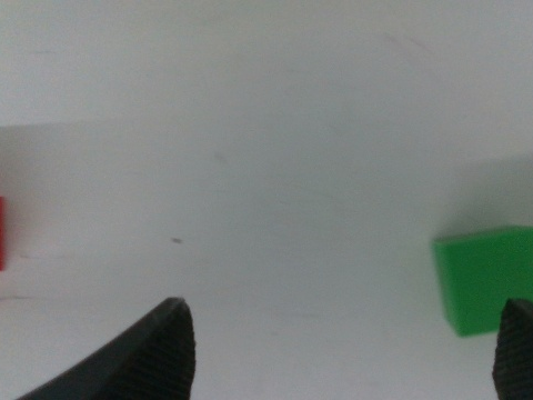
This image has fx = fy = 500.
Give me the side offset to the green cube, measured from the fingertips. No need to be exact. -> Right 84 millimetres.
